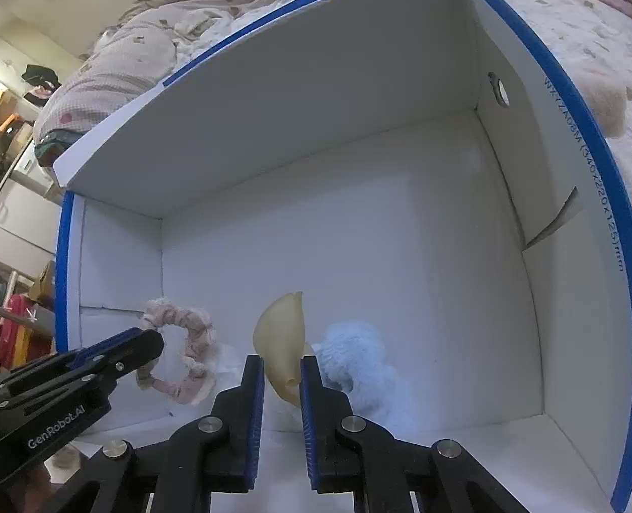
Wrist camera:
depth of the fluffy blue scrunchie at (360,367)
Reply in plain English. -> The picture puts the fluffy blue scrunchie at (360,367) at a depth of 5.4 in.
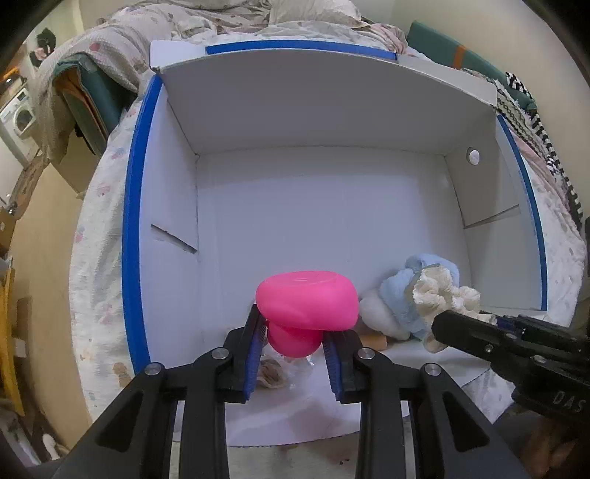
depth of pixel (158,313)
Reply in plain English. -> The picture puts pixel (158,313) at a depth of 4.2 in.
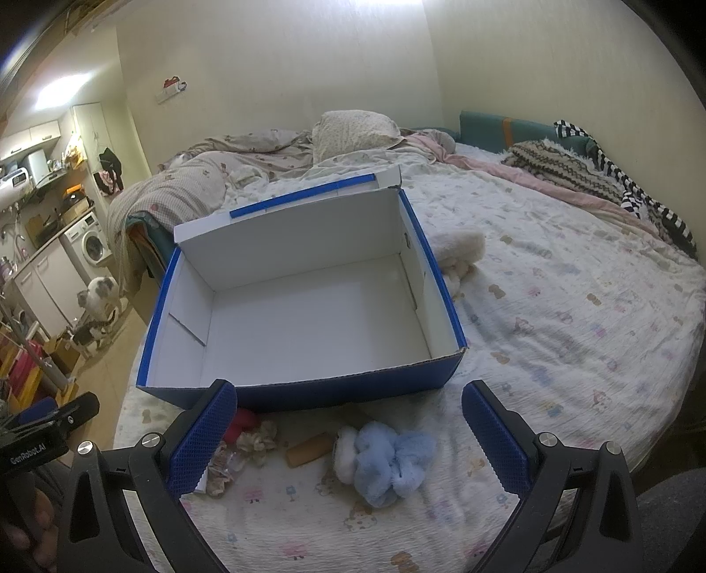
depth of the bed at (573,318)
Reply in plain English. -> The picture puts the bed at (573,318) at a depth of 11.5 in.
